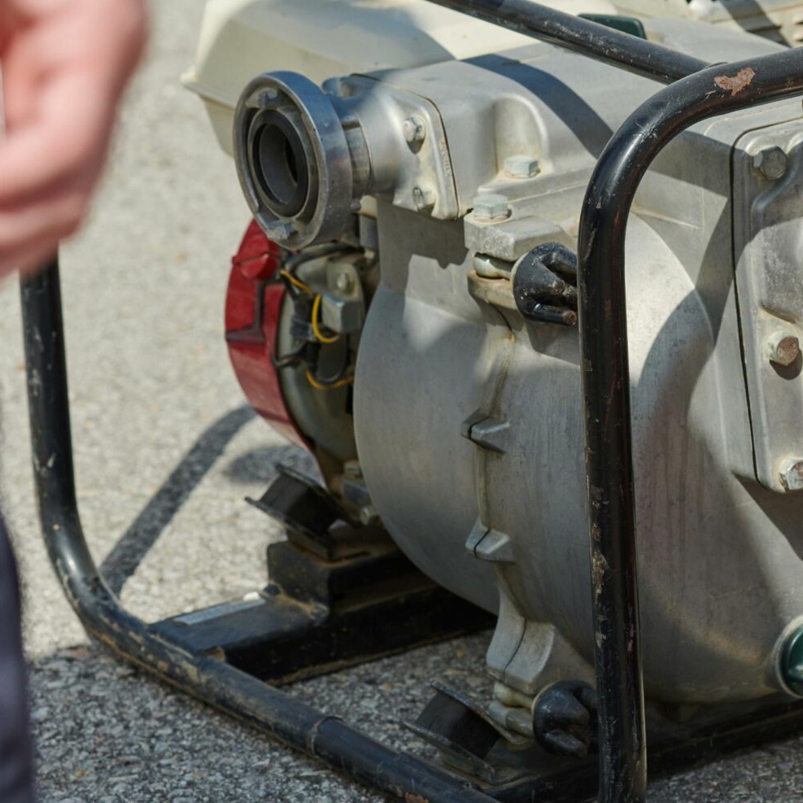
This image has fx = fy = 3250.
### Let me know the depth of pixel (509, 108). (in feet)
Approx. 5.0 ft

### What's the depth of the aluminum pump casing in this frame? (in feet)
Approx. 4.8 ft

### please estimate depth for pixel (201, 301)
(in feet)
Approx. 7.3 ft

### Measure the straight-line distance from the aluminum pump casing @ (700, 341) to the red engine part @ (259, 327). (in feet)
Approx. 1.1 ft

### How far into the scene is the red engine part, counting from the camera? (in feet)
Approx. 5.6 ft

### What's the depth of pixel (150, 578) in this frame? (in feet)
Approx. 6.0 ft

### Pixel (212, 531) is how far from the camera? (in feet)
Approx. 6.2 ft

